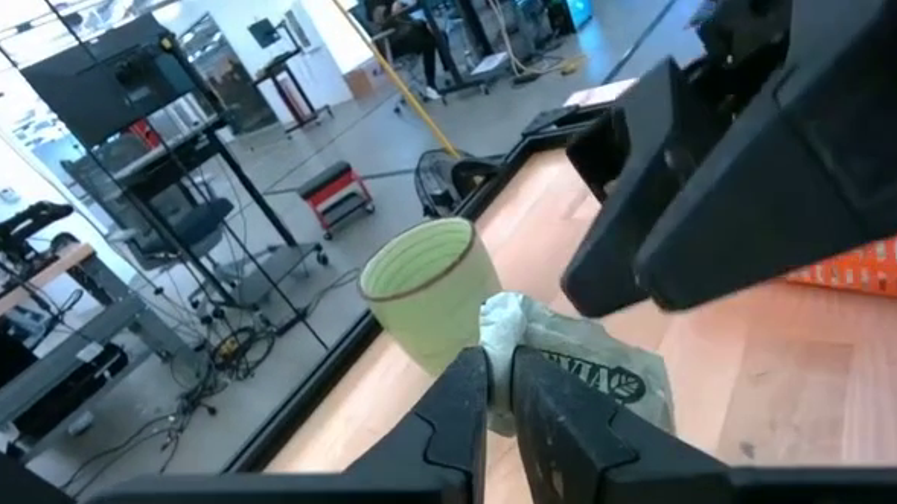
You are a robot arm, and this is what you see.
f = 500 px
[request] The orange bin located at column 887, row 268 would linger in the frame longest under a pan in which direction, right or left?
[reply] Right.
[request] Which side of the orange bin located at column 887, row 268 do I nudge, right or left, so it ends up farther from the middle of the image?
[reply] Left.
